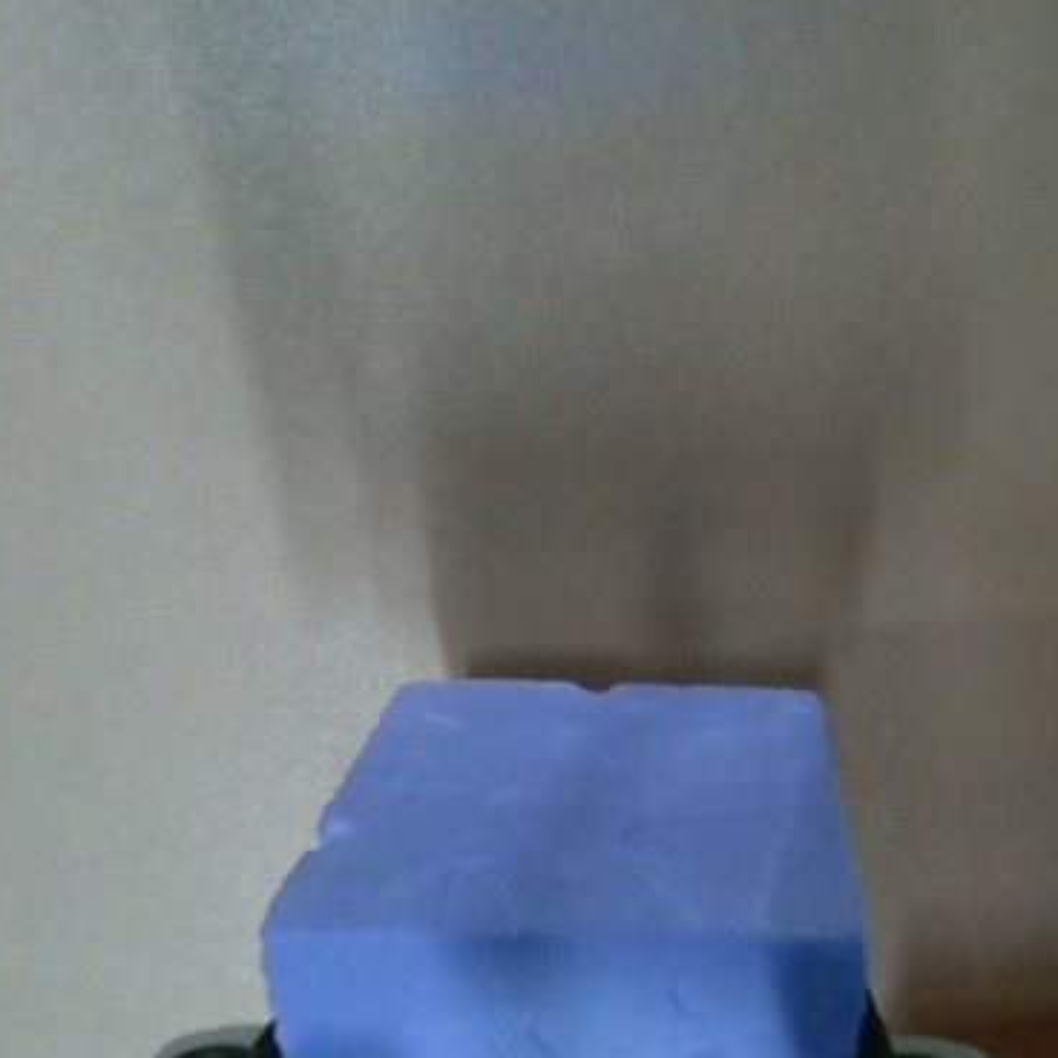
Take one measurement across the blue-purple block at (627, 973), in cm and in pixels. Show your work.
Physical size ≈ 5.9 cm
Edges: (268, 973), (863, 973)
Size in pixels = 863 − 268 = 595 px
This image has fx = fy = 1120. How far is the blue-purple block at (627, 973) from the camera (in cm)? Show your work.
Distance from the camera = focal length × physical size ÷ size in pixels = 1120 × 5.9 ÷ 595 = 11.1 cm
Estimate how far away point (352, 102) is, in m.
0.156
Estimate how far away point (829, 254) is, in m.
0.168
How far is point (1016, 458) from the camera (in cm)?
18.0
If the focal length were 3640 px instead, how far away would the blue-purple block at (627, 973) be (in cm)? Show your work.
Distance from the camera = focal length × physical size ÷ size in pixels = 3640 × 5.9 ÷ 595 = 36.1 cm
